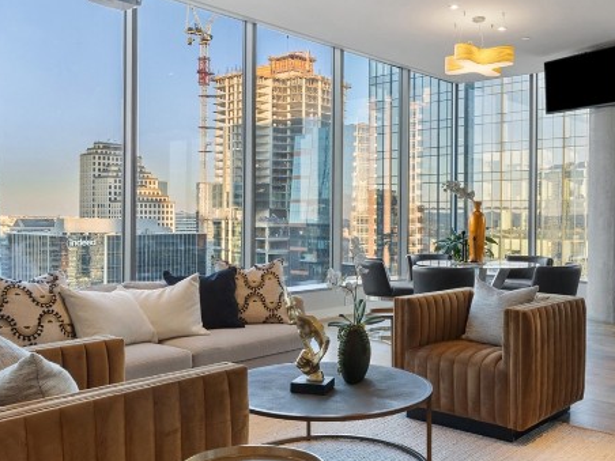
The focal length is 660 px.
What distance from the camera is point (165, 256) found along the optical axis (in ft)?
20.2

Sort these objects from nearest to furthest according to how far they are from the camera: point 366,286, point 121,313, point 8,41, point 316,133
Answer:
1. point 121,313
2. point 8,41
3. point 366,286
4. point 316,133

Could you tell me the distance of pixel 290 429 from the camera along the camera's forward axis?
367 centimetres

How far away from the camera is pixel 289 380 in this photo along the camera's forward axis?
3074 mm

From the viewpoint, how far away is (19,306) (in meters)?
3.62

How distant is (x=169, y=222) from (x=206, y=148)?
2.67 ft

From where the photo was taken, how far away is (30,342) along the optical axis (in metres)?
3.56

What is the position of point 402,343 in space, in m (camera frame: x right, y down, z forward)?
(0.54, 0.62, 3.62)

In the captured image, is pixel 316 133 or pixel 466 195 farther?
pixel 316 133

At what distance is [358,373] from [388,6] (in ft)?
13.2

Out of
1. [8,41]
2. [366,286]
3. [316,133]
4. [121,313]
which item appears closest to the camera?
[121,313]

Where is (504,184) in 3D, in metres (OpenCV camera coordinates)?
(2.71, -0.64, 8.84)

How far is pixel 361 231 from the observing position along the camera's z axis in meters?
8.19

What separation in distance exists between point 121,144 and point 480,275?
3330 millimetres

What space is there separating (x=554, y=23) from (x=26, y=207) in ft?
16.6

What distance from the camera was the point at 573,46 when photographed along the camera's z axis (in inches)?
281

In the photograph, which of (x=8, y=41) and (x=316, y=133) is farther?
(x=316, y=133)

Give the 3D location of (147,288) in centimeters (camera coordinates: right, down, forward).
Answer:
(-100, 37, 440)

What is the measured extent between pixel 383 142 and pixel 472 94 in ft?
5.70

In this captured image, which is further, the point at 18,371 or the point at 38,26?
the point at 38,26

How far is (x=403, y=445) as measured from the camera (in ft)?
10.9

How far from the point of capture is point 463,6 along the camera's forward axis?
588cm

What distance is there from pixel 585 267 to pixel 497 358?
17.7 feet
